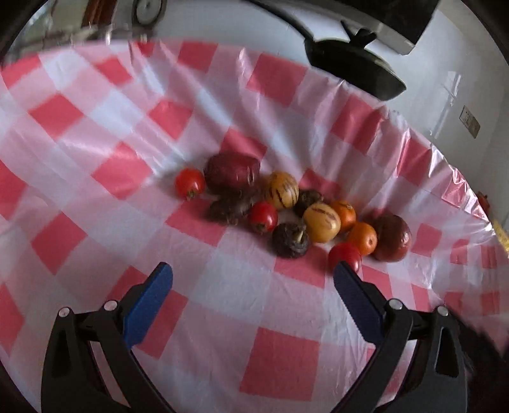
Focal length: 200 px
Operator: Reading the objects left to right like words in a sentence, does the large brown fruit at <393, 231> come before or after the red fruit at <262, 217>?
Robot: after
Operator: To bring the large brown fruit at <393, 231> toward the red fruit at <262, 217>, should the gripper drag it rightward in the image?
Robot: no
